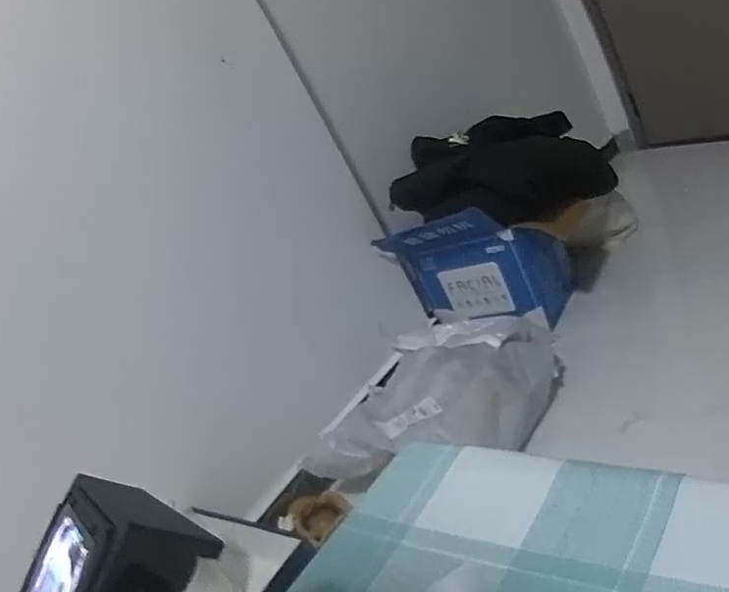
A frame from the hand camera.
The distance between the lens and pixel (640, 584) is 21.9 cm.
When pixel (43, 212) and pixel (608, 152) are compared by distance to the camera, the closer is pixel (43, 212).
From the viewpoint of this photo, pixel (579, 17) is 209.4 cm away.
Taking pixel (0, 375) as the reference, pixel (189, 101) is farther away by 26.4 cm.
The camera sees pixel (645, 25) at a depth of 198.2 cm.
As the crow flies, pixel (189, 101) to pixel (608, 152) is 169.2 cm.
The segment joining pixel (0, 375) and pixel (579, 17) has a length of 220.5 cm.
